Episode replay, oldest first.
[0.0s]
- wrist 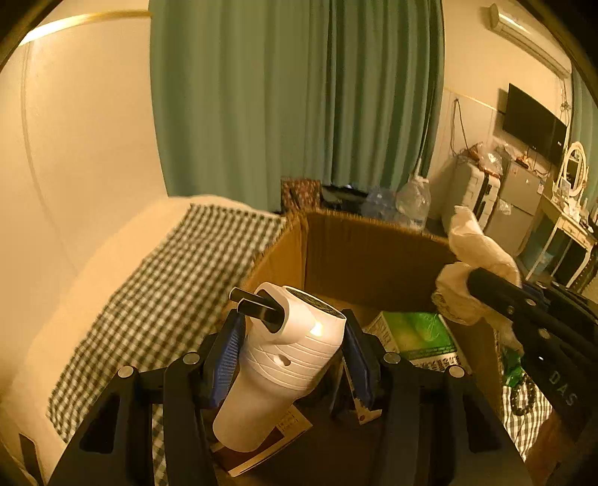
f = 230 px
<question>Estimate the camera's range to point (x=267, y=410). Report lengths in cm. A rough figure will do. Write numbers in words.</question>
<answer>Nine centimetres</answer>
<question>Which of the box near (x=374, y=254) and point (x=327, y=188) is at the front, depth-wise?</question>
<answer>The box near (x=374, y=254)</answer>
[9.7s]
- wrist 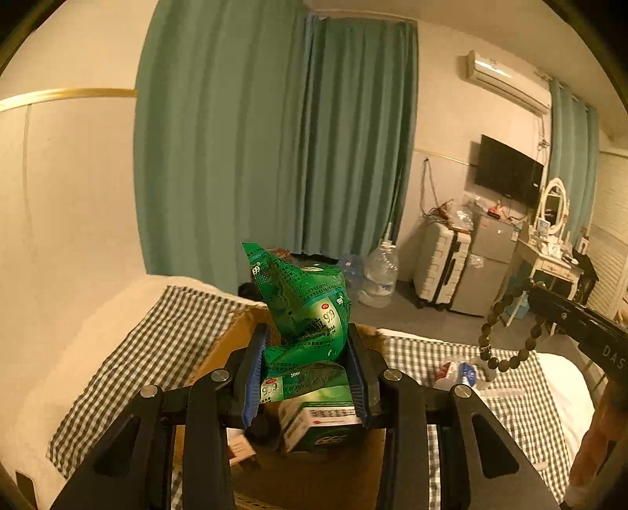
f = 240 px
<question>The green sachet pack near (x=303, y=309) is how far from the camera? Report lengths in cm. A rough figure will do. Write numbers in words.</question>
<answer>Nine centimetres</answer>
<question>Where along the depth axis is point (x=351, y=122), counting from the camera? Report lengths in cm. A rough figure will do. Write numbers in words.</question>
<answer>One hundred sixty-eight centimetres</answer>
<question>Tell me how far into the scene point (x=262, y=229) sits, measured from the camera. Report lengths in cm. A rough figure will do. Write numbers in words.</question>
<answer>One hundred sixty-three centimetres</answer>
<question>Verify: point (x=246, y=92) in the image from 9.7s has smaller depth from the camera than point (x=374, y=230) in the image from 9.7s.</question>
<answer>Yes</answer>
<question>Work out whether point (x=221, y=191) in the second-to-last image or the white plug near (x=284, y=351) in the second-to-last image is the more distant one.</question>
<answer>Point (x=221, y=191) in the second-to-last image</answer>
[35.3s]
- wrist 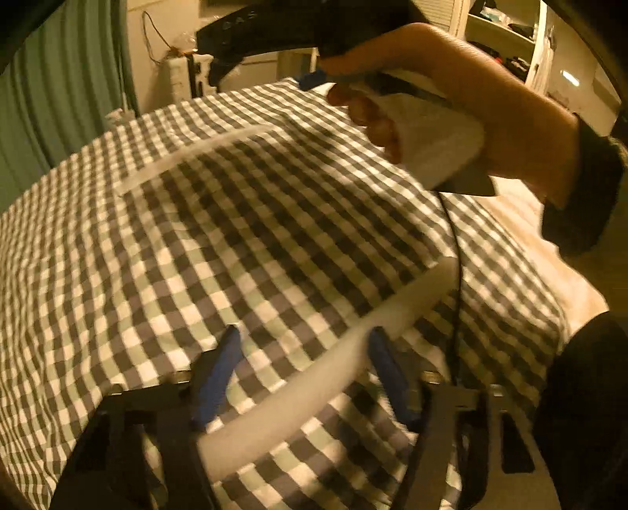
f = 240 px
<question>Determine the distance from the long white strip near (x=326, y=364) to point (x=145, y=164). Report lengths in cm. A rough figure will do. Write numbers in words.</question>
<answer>Twenty-one centimetres</answer>
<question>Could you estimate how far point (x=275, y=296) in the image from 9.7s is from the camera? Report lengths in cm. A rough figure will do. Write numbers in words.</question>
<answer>Ten centimetres</answer>
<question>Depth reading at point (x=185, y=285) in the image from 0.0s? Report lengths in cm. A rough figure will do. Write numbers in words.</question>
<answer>Thirty-five centimetres</answer>
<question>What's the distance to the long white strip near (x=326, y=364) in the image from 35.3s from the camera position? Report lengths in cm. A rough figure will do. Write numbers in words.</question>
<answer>Eleven centimetres</answer>
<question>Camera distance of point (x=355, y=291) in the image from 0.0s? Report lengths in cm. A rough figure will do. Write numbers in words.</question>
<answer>Thirty-one centimetres</answer>
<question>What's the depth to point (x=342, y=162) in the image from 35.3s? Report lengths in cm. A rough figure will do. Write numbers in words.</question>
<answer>Nineteen centimetres</answer>
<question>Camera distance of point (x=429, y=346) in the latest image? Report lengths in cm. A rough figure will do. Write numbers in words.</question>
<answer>Twelve centimetres</answer>
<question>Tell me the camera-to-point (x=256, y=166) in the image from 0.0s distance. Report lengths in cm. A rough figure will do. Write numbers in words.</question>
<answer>One hundred one centimetres</answer>
